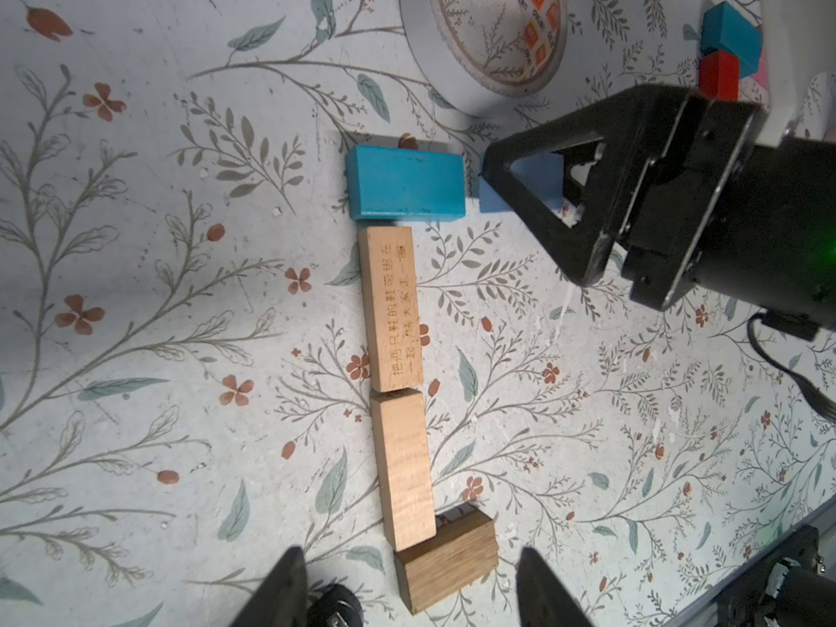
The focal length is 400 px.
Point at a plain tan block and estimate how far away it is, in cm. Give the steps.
Location: (396, 409)
Opposite edges: (395, 392), (412, 545)
Apparent span = sqrt((412 - 395)^2 + (545 - 392)^2) = 154 px
True span ≈ 7.6 cm
Depth = focal length * true span / apparent span = 400 * 7.6 / 154 = 19.7 cm
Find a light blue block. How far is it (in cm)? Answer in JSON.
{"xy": [400, 183], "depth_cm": 18.7}
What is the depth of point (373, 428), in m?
0.205
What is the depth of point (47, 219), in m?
0.142
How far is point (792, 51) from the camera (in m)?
0.123
